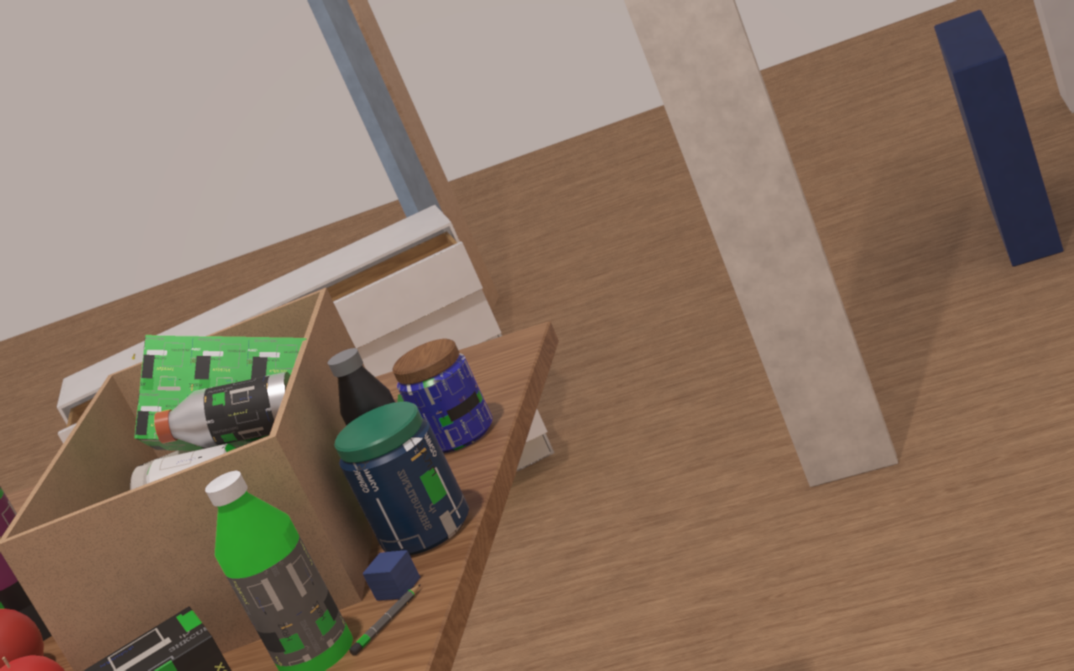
the pencil at [383, 621] camera range: 122 centimeters.
the bottle at [225, 413] distance from the block at [391, 575]: 24 centimeters.
distance from camera to the block at [391, 575]: 124 centimeters.
camera depth of the jar at [401, 478]: 128 centimeters.
point [216, 492]/the bottle at [225, 413] closer to camera: Point [216, 492].
range to point [502, 645]: 266 centimeters.
